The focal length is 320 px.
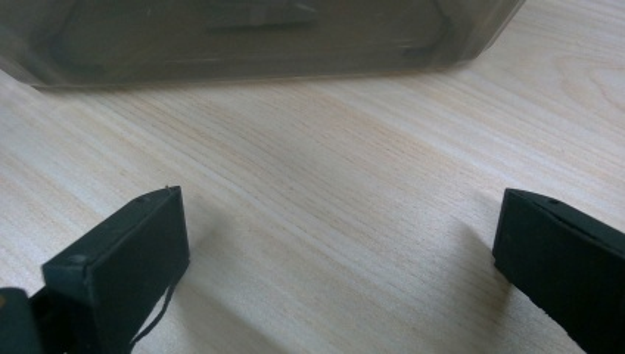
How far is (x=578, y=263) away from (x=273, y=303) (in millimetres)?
73

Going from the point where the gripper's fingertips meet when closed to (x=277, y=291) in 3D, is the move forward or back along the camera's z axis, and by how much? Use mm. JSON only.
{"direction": "back", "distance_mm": 19}

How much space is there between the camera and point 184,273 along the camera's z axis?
9.6cm

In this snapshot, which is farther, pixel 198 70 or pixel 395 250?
pixel 198 70

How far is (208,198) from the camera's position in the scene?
107 millimetres

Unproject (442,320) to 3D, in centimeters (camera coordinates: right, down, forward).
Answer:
(3.7, 4.1, 9.0)

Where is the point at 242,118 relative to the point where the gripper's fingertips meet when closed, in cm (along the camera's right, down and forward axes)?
(-3.5, -2.9, 1.0)

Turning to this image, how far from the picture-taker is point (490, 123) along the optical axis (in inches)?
4.74

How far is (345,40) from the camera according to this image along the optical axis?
0.14m

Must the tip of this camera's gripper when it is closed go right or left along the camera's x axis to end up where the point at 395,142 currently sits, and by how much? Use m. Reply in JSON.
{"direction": "right", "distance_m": 0.022}

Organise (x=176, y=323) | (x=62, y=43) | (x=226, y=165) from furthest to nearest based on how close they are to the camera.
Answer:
(x=62, y=43)
(x=226, y=165)
(x=176, y=323)

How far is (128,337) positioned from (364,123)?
96 millimetres

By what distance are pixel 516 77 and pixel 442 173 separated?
0.06 meters

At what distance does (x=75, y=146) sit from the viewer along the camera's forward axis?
0.12m

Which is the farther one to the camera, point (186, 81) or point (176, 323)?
point (186, 81)

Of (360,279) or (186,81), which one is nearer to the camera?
(360,279)

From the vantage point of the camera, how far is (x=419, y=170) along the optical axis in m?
0.11

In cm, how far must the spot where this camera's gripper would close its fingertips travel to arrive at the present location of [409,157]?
2.9

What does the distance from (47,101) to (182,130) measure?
0.191 ft

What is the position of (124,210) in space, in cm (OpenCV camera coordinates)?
(-4.1, 0.7, 7.0)

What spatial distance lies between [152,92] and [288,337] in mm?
105

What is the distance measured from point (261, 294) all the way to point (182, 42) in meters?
0.11

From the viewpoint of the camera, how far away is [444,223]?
0.10m

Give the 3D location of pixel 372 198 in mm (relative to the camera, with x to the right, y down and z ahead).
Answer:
(20, 7, 107)

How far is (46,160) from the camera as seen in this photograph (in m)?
0.11

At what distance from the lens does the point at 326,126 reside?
0.394 ft

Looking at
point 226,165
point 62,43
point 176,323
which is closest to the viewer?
point 176,323
